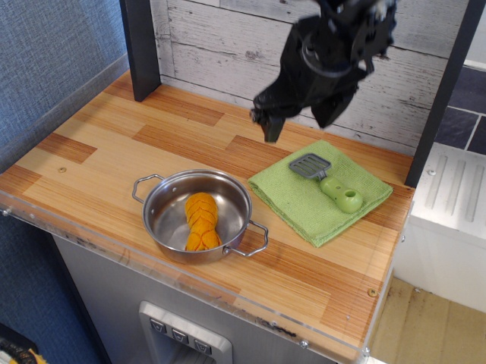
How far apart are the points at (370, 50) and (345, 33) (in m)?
0.03
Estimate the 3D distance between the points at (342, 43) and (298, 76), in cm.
6.4
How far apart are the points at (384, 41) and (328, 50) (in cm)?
3.8
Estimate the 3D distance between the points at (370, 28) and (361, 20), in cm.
1.1
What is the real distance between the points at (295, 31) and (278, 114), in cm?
6.7
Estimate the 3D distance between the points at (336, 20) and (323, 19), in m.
0.01
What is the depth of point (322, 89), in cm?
36.5
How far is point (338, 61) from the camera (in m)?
0.33
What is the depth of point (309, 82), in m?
0.35
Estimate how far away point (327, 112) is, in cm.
42.4
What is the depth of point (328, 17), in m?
0.31
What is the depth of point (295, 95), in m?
0.37
